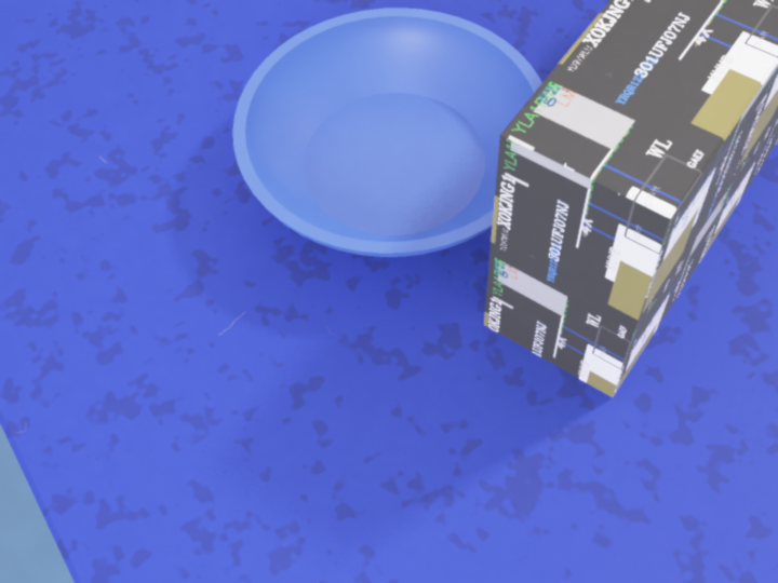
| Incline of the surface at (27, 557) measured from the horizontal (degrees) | 0 deg |
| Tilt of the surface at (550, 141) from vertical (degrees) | 90 deg |
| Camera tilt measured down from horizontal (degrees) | 58 deg |
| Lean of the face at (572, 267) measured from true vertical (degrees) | 0 deg |
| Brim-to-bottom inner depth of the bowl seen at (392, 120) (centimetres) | 2 cm |
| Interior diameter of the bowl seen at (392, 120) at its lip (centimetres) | 10 cm |
